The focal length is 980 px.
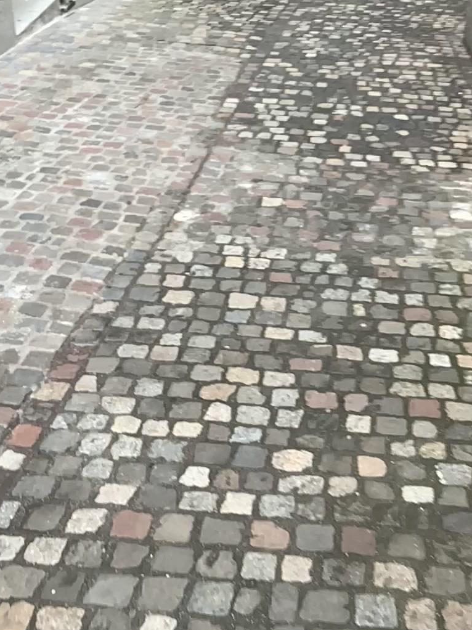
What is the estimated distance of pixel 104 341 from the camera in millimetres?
3153

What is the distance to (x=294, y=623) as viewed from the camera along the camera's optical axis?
2132 mm

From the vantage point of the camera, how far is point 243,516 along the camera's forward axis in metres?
2.43

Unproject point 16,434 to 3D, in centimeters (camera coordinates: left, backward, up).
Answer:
(59, -272, -32)

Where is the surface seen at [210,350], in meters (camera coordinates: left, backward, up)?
(0.08, -3.12, -0.11)

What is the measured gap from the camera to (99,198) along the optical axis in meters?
4.10

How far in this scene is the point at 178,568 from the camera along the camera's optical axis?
2.27 meters

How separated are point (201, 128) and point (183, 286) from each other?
5.08 ft

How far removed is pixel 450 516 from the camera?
2.43m

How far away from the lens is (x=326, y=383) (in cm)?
296

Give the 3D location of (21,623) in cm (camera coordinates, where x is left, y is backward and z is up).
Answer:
(45, -213, -64)

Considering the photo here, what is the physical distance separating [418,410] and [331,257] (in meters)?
1.01

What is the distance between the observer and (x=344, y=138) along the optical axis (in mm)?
4787

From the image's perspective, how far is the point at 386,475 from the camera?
101 inches
